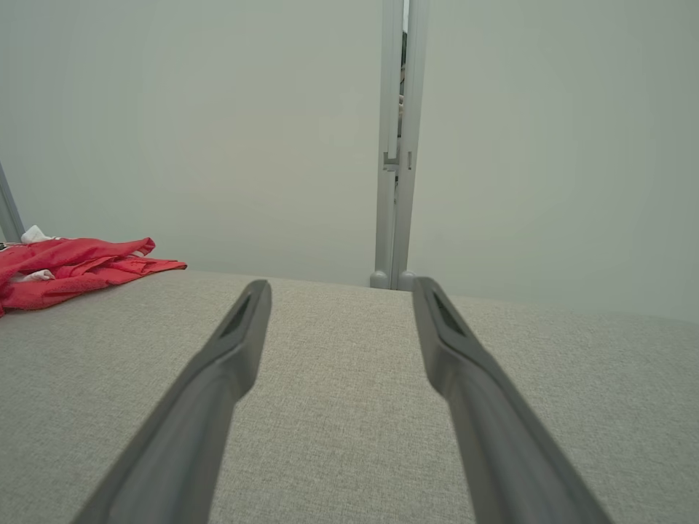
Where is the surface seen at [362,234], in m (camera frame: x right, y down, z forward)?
(0.026, -0.054, 0.723)

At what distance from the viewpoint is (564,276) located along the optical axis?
0.696m

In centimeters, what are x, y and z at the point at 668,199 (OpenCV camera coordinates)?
(54.5, -10.8, 62.3)

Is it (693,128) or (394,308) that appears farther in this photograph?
(693,128)

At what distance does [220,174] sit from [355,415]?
60.2cm

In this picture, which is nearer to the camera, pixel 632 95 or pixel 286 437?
pixel 286 437

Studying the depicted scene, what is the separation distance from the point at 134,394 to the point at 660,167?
0.813m

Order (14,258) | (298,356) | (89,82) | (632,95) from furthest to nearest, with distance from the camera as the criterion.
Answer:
(89,82), (632,95), (14,258), (298,356)

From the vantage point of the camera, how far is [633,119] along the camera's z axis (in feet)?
1.937

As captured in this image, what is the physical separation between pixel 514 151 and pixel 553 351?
407mm

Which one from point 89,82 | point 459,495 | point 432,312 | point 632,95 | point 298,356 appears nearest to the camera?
point 432,312

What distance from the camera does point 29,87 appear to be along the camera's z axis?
2.301 feet

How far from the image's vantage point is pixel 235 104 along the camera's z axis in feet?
2.183

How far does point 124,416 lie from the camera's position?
0.261m

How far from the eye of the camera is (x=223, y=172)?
0.717 m

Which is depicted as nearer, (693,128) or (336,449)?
(336,449)

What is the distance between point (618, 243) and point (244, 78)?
0.745m

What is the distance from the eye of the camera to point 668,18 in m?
0.535

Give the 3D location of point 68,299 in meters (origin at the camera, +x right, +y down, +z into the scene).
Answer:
(-0.347, 0.047, 0.417)

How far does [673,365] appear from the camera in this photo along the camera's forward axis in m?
0.342

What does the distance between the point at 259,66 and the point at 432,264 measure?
49.7cm

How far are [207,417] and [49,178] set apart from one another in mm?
999

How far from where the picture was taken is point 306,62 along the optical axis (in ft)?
2.050
